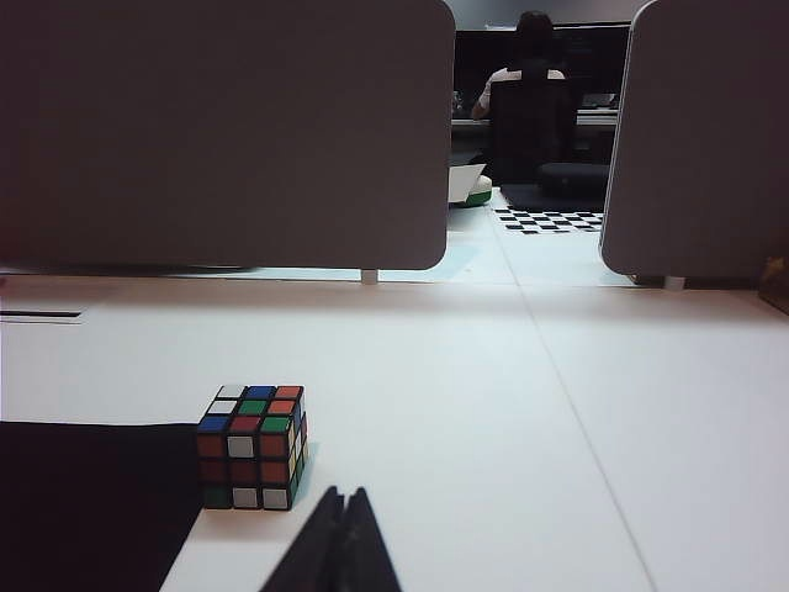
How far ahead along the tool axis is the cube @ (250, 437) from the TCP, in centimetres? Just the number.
17.8
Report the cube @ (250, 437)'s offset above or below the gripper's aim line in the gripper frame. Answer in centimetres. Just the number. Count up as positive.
-16.7
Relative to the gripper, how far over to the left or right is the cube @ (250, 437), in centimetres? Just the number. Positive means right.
-8.5
